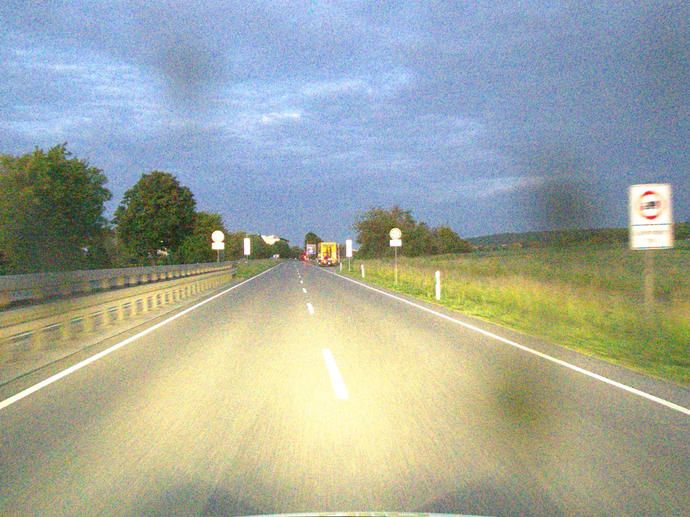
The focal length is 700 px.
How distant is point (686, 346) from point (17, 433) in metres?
10.6

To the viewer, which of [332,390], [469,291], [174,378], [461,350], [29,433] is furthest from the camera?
[469,291]

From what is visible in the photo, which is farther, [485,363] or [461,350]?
[461,350]

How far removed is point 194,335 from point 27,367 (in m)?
4.25

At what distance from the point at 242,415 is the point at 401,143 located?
32274 millimetres

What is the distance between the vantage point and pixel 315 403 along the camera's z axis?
7248mm

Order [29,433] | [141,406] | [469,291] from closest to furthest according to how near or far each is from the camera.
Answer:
1. [29,433]
2. [141,406]
3. [469,291]

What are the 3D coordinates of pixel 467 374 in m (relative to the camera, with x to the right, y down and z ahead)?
(1.63, 1.47, 9.30)

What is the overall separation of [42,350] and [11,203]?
1685 inches

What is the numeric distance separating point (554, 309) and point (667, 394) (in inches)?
438

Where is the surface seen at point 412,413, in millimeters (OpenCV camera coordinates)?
(667, 1477, 6951)

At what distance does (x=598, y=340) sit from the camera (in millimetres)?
13163

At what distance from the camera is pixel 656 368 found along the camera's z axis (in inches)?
384

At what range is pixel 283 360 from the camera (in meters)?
10.5

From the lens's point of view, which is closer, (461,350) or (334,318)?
(461,350)

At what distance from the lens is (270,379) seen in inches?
343

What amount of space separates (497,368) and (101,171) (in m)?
60.2

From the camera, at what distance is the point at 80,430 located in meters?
6.07

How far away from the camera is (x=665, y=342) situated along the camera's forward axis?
1262cm

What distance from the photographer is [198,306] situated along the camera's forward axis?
70.6 ft

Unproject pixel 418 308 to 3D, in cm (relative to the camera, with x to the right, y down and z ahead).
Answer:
(227, 146, 2146)

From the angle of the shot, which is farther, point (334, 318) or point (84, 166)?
point (84, 166)

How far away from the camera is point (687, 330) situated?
504 inches
